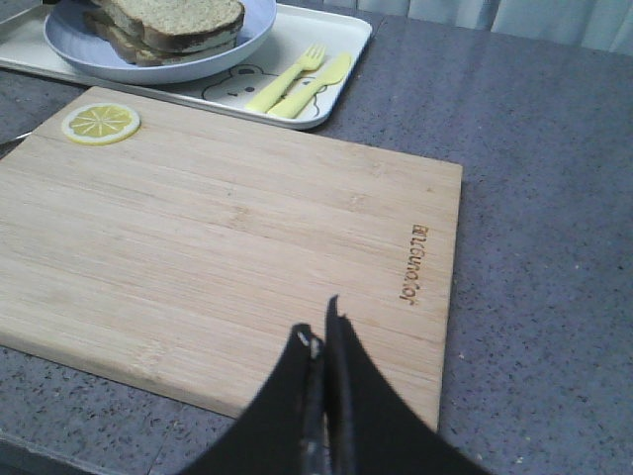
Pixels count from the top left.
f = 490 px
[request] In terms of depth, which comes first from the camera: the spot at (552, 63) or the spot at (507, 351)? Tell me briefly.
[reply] It looks like the spot at (507, 351) is nearer.
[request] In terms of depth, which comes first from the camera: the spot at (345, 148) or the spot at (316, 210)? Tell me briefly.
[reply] It looks like the spot at (316, 210) is nearer.
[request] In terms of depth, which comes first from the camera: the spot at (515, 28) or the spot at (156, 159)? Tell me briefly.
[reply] It looks like the spot at (156, 159) is nearer.
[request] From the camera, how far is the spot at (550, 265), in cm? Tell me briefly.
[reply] The spot at (550, 265) sits about 33.9 centimeters away.
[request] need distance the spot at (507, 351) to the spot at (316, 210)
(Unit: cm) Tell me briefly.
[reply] It comes to 14.8 centimeters.
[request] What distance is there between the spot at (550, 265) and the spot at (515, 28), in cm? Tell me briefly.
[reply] It's about 44.5 centimeters.
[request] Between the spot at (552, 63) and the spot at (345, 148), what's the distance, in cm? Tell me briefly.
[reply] approx 36.2 centimeters
